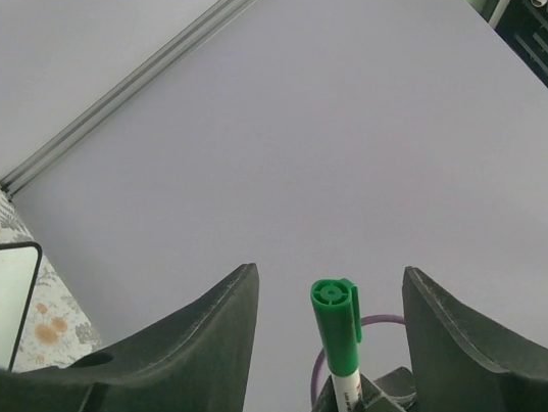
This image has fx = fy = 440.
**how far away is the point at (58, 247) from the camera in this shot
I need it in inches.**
The camera is 38 in from the point at (58, 247).

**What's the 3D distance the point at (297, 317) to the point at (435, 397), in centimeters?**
Best guess: 76 cm.

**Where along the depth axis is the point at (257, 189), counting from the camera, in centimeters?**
The depth is 88 cm.

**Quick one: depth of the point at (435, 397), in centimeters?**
Estimated at 9 cm.

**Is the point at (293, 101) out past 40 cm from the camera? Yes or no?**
Yes.

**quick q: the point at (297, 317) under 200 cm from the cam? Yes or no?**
Yes.

